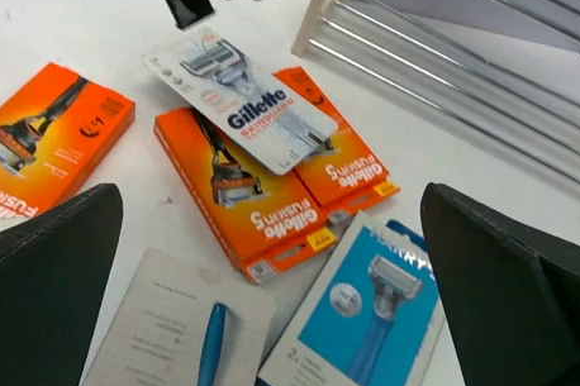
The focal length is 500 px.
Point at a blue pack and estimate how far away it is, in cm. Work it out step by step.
Position in the image: (370, 308)
Edge pixels: (306, 297), (425, 371)
Span in the image = √((425 - 306)² + (371 - 297)²) = 140 px
Actual span ≈ 11.1 cm
Depth = focal length × actual span / span in the image = 500 × 11.1 / 140 = 39.6 cm
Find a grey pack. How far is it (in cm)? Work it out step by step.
Position in the image: (180, 354)
Edge pixels: (104, 336), (254, 384)
Span in the image = √((254 - 104)² + (384 - 336)²) = 157 px
Actual span ≈ 11.2 cm
Depth = focal length × actual span / span in the image = 500 × 11.2 / 157 = 35.7 cm
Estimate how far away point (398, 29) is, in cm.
77.4
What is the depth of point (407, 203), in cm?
55.4
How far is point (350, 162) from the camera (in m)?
0.535
